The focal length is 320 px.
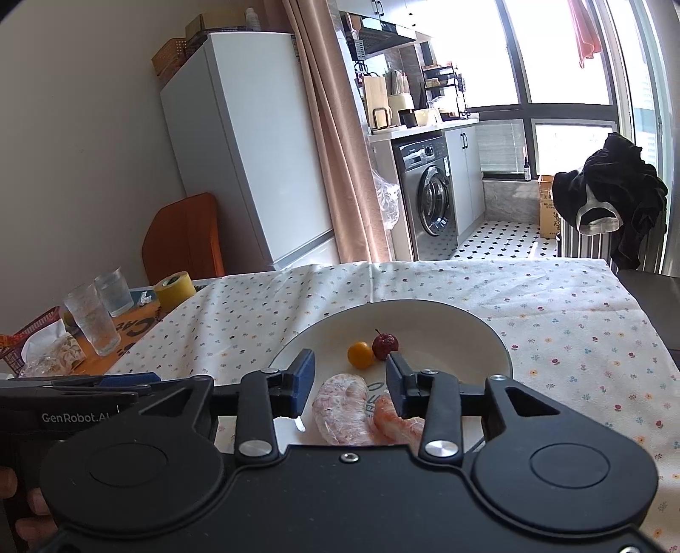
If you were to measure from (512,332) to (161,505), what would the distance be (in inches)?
12.63

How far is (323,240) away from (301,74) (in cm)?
67.2

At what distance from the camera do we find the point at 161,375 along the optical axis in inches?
13.64

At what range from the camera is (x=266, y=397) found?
7.8 centimetres

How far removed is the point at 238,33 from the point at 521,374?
1.19m

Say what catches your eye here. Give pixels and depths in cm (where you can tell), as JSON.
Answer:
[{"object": "white plate", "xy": [476, 328], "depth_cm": 26.0}, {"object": "yellow tape roll", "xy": [174, 289], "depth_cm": 52.3}, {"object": "red fruit", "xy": [385, 345]}]

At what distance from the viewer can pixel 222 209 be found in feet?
3.58

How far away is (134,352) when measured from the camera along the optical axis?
397 millimetres

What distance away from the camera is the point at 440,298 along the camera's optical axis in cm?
38.1

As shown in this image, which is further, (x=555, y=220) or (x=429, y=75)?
(x=429, y=75)

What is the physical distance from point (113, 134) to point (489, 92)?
2.62 metres

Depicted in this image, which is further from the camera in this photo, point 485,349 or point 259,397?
point 485,349

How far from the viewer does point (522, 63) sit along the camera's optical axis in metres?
1.74

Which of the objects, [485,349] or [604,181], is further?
[604,181]

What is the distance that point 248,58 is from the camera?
840 mm

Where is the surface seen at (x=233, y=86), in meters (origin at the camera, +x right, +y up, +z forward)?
(-0.371, 0.623, 0.831)

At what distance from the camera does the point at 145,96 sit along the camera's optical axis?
39.46 inches

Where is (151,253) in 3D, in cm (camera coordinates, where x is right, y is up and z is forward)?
(-82.1, 11.4, 113.4)
